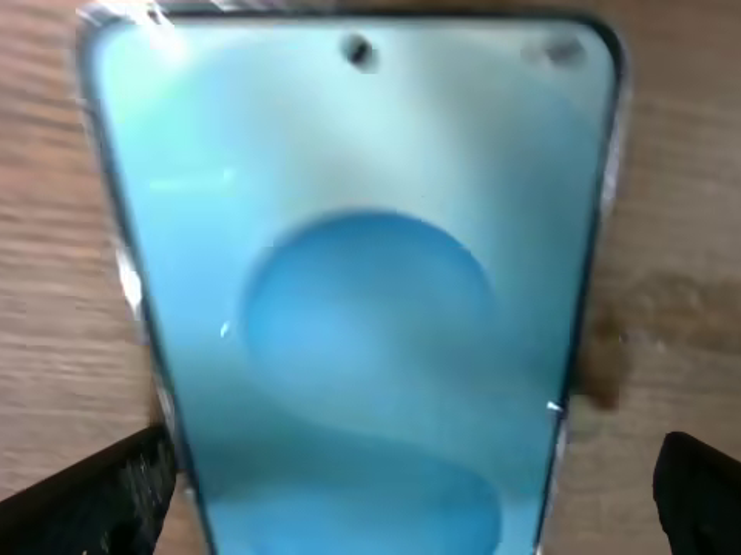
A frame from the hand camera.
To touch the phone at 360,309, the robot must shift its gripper 9 millimetres left, 32 millimetres up and 1 millimetre forward.
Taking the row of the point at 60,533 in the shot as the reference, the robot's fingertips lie above it.
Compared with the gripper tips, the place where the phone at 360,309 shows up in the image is higher.
